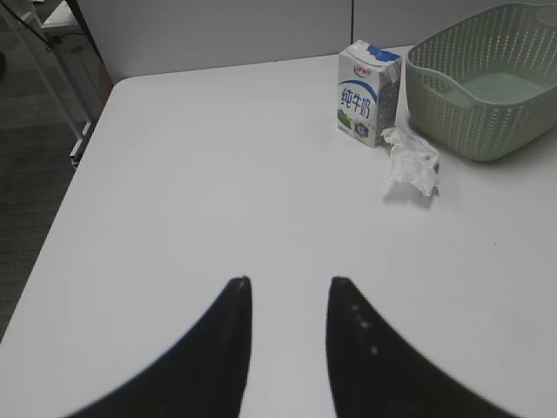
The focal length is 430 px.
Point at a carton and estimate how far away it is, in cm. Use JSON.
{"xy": [368, 69], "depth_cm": 47.1}
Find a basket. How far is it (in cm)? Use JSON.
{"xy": [482, 76], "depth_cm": 60.1}
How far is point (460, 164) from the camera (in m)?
0.500
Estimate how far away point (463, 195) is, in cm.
46.7
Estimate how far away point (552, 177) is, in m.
0.474
